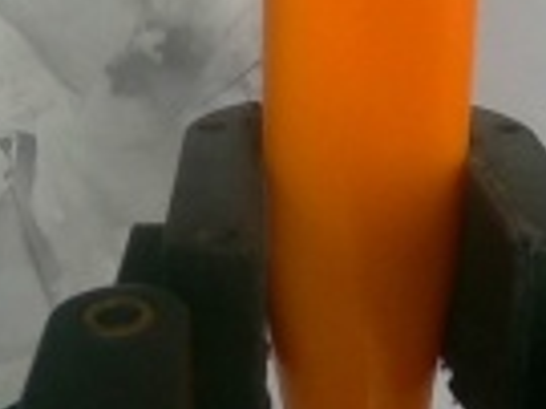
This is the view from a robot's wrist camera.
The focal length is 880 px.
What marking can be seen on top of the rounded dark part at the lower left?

A brownish ring

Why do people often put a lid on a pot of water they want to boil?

A lid keeps the heat in, so the water boils faster.

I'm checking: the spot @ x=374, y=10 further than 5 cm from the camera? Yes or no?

yes

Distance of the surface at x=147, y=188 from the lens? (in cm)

20.9

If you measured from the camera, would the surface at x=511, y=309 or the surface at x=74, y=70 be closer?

surface at x=511, y=309

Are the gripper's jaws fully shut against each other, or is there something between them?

The jaws are not fully shut, as there is an orange object between them.

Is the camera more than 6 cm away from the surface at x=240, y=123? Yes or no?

yes

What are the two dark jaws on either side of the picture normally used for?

They are used for gripping and holding objects.

